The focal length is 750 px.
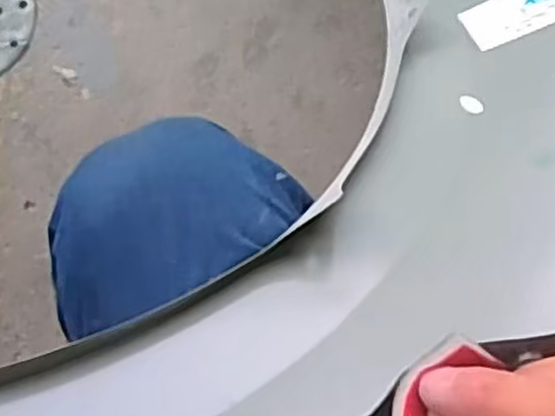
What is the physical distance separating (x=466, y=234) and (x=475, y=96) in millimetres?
121

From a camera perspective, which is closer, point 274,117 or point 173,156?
point 173,156

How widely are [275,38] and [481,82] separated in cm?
33.1

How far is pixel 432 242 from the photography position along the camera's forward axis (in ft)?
1.262

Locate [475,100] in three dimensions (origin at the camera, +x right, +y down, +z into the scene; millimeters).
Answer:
(122, -66, 467)

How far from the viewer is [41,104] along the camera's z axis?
2.633ft

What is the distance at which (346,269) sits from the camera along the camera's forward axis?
37.4 cm

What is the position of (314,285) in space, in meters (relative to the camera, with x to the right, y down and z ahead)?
(0.018, 0.038, 0.366)

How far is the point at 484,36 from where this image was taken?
514 mm

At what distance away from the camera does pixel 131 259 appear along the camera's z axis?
365 millimetres

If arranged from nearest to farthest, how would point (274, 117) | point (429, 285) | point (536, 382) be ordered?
1. point (536, 382)
2. point (429, 285)
3. point (274, 117)

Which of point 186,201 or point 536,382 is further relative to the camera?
point 186,201

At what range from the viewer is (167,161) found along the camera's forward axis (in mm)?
379

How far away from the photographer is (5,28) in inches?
31.72

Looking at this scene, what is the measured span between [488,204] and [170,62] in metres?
0.469

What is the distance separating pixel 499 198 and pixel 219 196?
15.0 cm

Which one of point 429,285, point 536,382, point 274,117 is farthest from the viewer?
point 274,117

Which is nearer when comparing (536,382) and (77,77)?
(536,382)

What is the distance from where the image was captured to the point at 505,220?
0.392 metres

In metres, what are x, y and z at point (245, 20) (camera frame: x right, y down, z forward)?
(-0.032, -0.190, 0.777)

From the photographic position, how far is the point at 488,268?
1.211ft

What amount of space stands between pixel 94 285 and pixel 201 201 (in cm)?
6.9

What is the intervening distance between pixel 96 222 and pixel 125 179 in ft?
0.085
